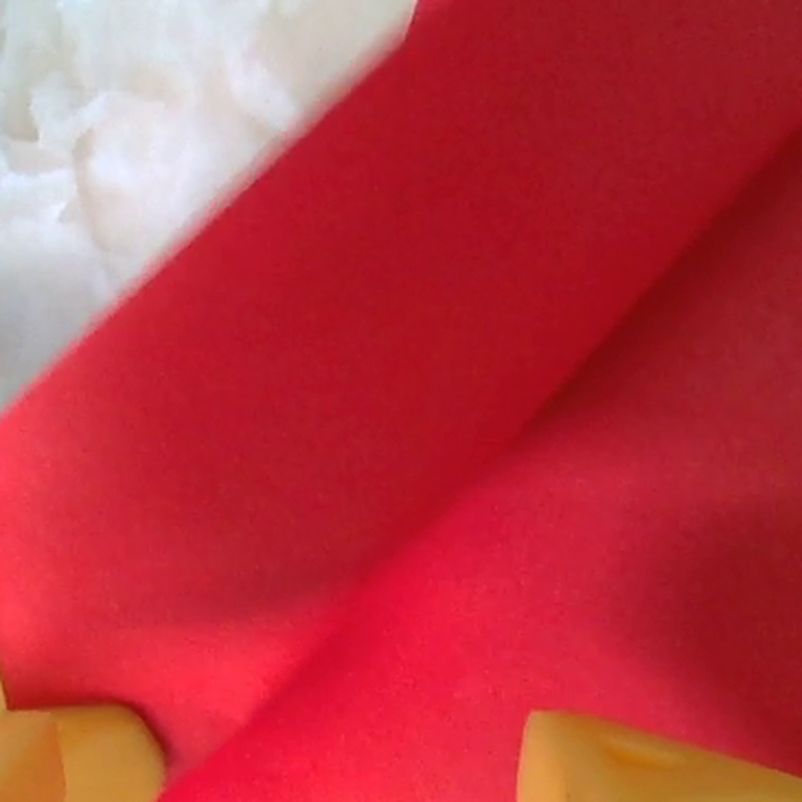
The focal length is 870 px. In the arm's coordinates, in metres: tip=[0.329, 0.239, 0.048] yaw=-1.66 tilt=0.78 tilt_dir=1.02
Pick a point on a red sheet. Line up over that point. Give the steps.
Red sheet: pixel (728, 548)
Spot straight below the gripper: (431, 673)
Error right in the picture ≈ 0.033 m
Error up in the picture ≈ 0.021 m
Picture right, in the arm's axes = (cos(yaw), sin(yaw)) = (cos(-1.66), sin(-1.66)) = (-0.089, -0.996)
Picture up, in the arm's axes = (-sin(yaw), cos(yaw)) = (0.996, -0.089)
Move = error right × picture right + error up × picture up = 0.033 × (-0.089, -0.996) + 0.021 × (0.996, -0.089) = (0.018, -0.035) m
Target = tip + move = (0.329, 0.239) + (0.018, -0.035) = (0.347, 0.204) m
Distance to move = √(0.018² + (-0.035)²) = 0.039 m
Lined up to begin with (within 0.02 m)? 0.039 ≥ 0.02, so no
